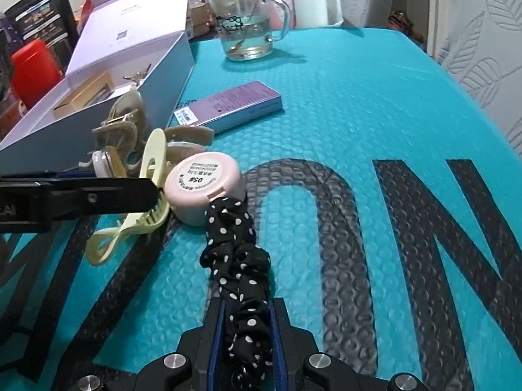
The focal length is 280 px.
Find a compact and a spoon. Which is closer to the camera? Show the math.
Compact: at (202, 183), depth ≈ 16.2 cm
Spoon: at (237, 46), depth ≈ 33.0 cm
Depths: 16.2 < 33.0
Closer: compact
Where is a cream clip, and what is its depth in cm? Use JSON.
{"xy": [151, 221], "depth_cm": 16.3}
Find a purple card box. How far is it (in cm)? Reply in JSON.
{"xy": [230, 105], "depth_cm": 22.7}
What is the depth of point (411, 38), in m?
1.545
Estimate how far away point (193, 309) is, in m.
0.138
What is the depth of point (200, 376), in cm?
6.9
